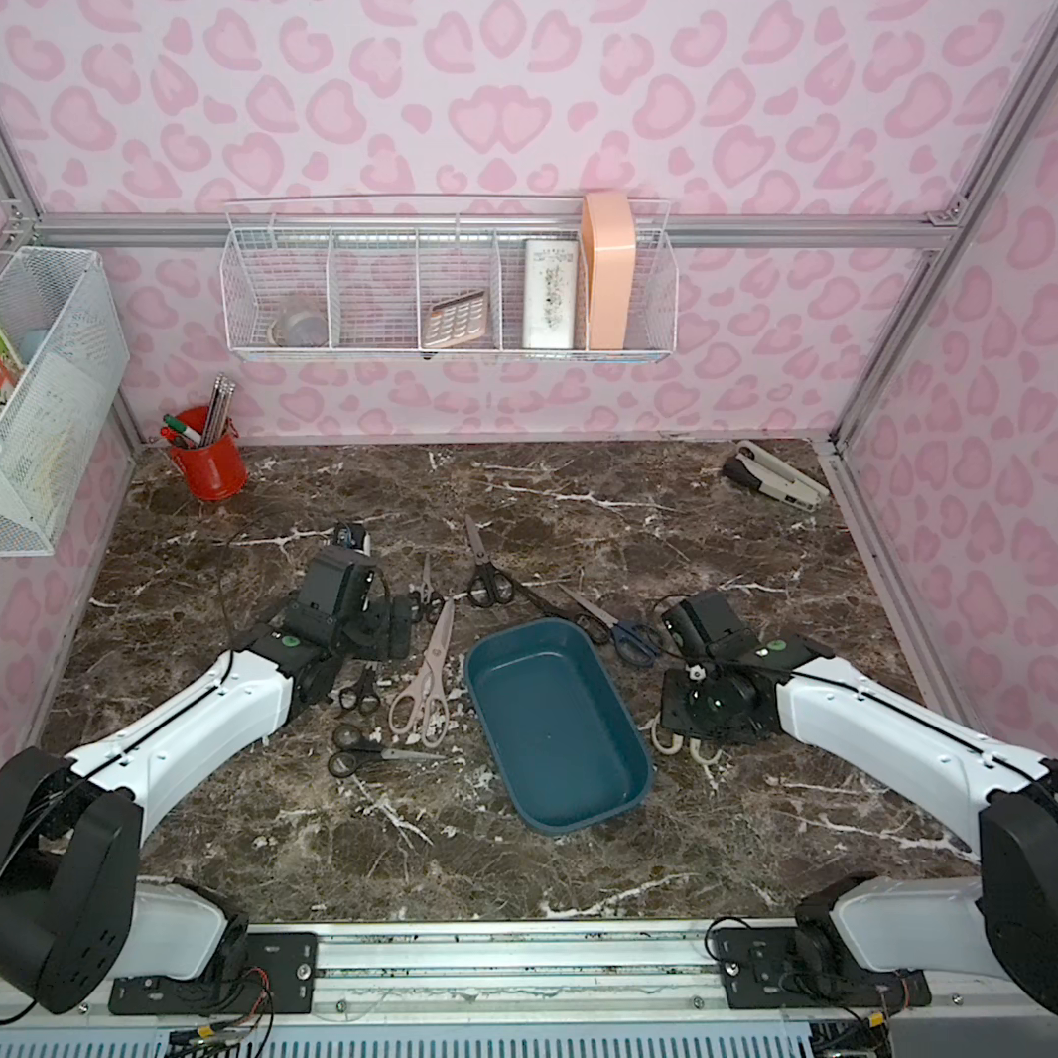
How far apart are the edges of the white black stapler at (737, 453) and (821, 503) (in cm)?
14.3
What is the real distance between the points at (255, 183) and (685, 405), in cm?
74.2
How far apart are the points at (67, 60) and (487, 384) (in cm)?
67.9
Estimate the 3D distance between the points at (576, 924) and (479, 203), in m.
0.86
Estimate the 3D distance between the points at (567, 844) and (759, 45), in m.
0.92
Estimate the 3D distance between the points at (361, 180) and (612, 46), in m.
0.33
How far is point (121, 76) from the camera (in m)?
0.85
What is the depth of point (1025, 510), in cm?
90.6
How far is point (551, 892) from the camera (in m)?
0.80
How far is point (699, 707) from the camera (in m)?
0.76
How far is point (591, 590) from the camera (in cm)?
105.0
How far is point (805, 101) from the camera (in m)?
0.88
